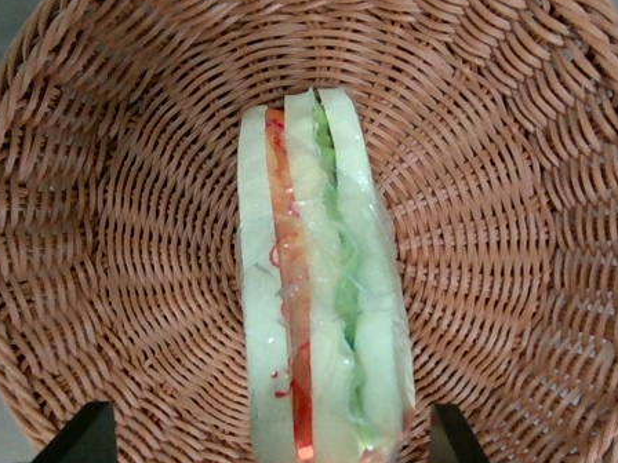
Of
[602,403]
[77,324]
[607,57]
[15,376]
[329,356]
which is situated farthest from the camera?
[77,324]

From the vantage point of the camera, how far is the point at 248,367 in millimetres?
160

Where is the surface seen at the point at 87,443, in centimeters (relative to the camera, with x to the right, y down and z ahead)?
(-5.4, 5.2, 12.9)

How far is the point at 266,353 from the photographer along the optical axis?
0.159m

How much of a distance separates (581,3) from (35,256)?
245 millimetres

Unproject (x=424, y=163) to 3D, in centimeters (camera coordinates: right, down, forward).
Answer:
(5.1, -3.0, 23.8)

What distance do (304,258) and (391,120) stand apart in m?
0.099

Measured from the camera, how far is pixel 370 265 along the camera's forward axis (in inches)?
6.76

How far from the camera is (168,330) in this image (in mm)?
266

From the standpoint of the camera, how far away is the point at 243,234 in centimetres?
18.3

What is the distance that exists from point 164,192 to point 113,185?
0.084 ft

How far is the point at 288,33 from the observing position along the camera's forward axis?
0.792 feet

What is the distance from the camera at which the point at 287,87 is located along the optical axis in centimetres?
24.4

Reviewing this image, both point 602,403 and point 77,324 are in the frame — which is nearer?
point 602,403

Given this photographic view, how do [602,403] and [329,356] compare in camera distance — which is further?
[602,403]

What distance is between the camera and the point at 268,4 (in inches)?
9.33

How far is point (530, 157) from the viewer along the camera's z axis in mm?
236

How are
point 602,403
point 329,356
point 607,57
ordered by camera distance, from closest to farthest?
point 329,356
point 607,57
point 602,403

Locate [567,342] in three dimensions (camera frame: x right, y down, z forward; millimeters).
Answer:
(112, 48, 229)

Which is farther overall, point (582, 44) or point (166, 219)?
point (166, 219)

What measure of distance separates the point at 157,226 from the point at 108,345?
6.5 centimetres

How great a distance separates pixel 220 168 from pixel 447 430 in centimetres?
16.5

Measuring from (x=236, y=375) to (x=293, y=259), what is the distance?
4.65 inches
